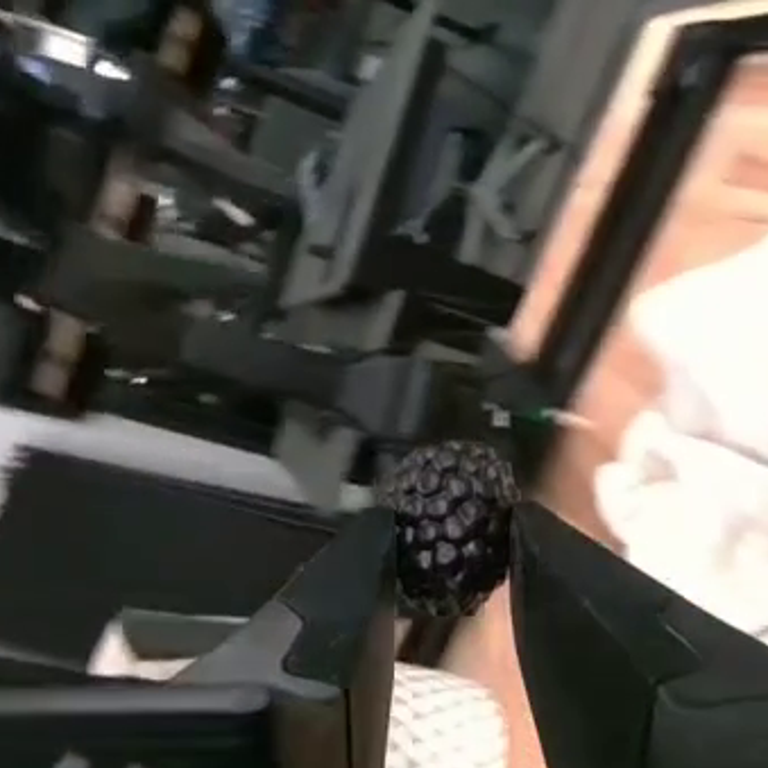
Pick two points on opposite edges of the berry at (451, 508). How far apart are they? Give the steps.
Real span ≈ 2.5 cm
Edges: (437, 444), (474, 609)
Span in pixels = √((474 − 437)² + (609 − 444)²) = 169 px
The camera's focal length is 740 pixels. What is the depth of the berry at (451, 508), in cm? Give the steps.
Distance from the camera = focal length × real span ÷ span in pixels = 740 × 2.5 ÷ 169 = 10.9 cm
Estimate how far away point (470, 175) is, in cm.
348.5
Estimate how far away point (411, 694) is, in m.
0.584
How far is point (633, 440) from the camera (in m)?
0.481
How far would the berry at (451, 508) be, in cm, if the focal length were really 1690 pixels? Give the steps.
Distance from the camera = focal length × real span ÷ span in pixels = 1690 × 2.5 ÷ 169 = 25.0 cm
